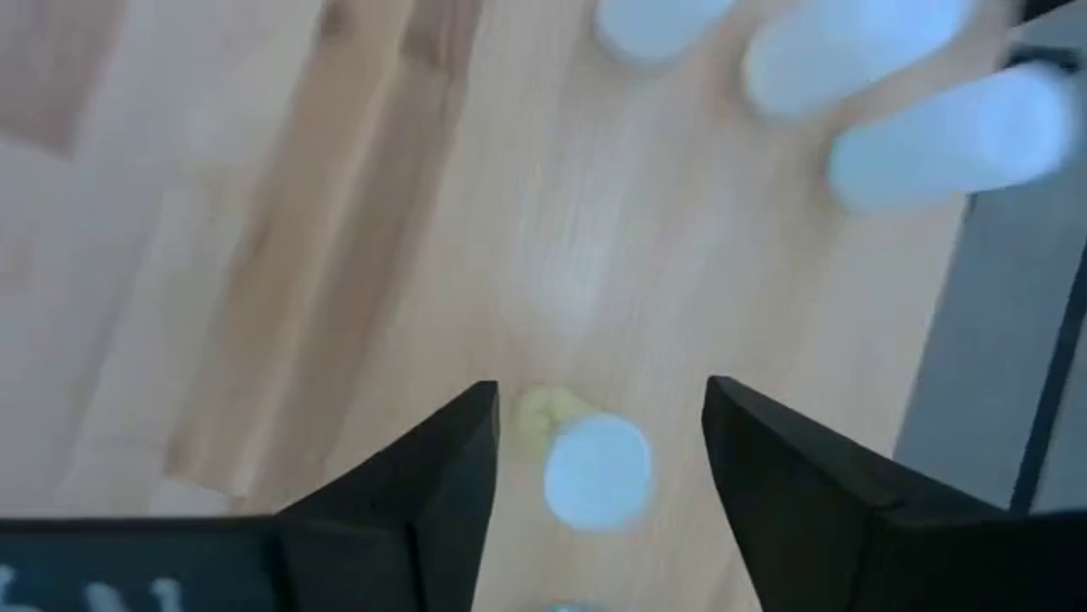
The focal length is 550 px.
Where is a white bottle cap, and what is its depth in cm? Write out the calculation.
Position in the image: (598, 473)
Endpoints: (599, 413), (599, 531)
Span in the image = 531 - 413 = 118 px
Actual span ≈ 2.6 cm
Depth = focal length * actual span / span in the image = 550 * 2.6 / 118 = 12.1 cm
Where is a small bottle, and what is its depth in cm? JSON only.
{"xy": [839, 43], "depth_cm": 15.3}
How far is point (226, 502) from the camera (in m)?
0.295
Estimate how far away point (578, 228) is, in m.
0.181
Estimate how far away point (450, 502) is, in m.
0.075
